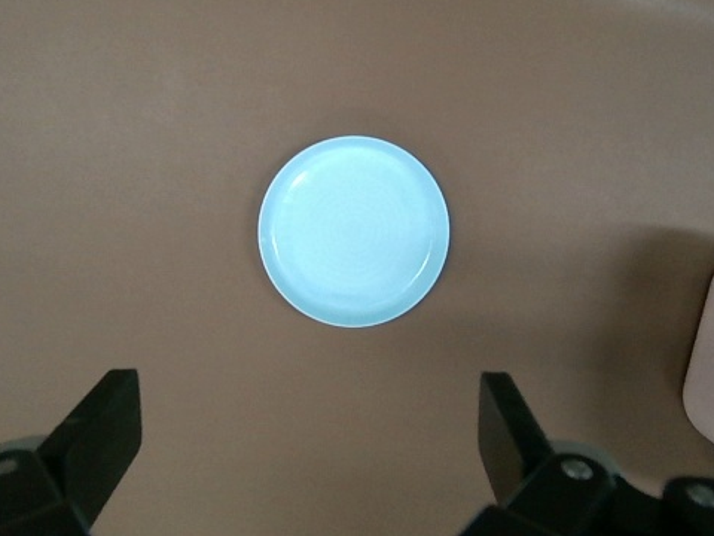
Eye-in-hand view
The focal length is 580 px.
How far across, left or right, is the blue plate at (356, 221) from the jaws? Right 2.0cm.
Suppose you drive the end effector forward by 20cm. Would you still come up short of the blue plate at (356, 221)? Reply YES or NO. YES.
